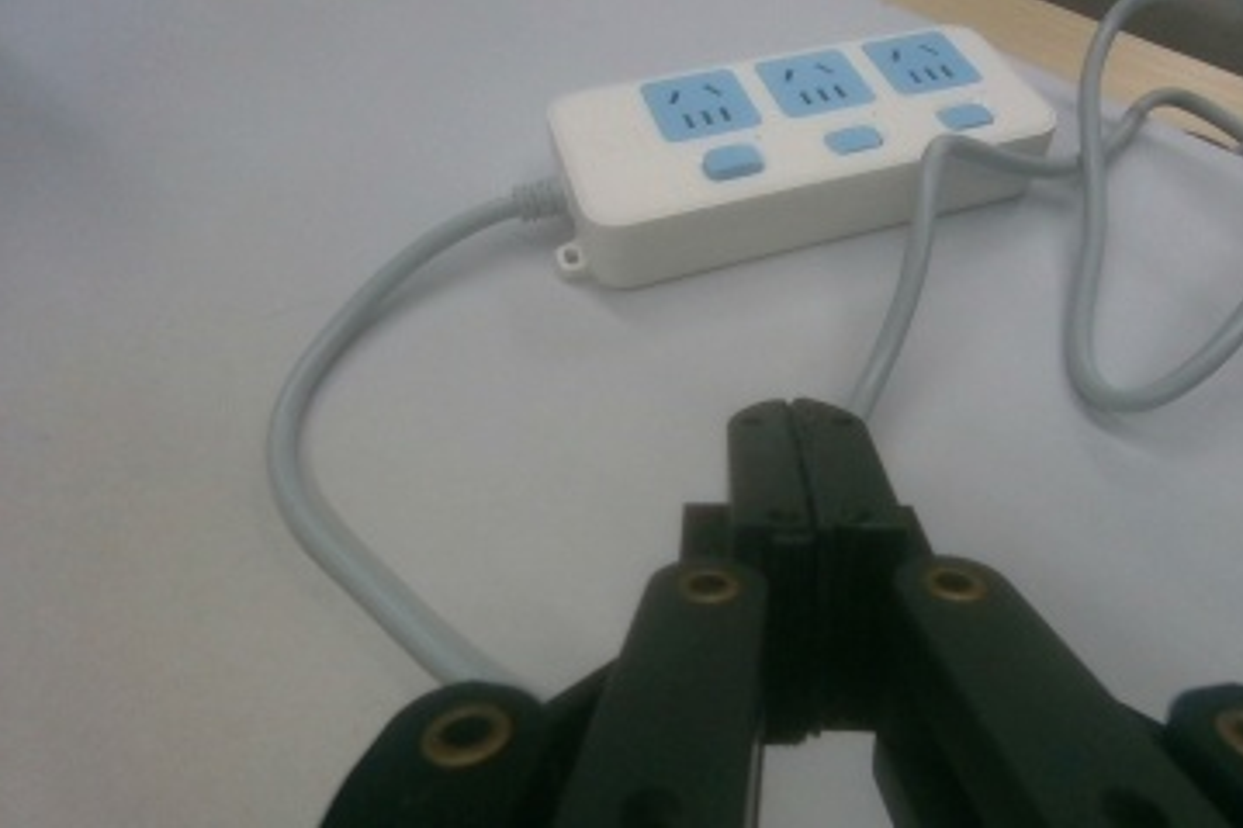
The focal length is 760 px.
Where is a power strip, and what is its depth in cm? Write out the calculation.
Position in the image: (801, 143)
Edge pixels: (568, 196), (1048, 106)
Apparent size = sqrt((1048 - 568)**2 + (196 - 106)**2) = 488 px
Physical size ~ 16.7 cm
Distance = focal length * physical size / apparent size = 760 * 16.7 / 488 = 26.0 cm
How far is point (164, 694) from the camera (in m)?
0.174
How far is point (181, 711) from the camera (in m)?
0.172
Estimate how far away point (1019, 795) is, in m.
0.049
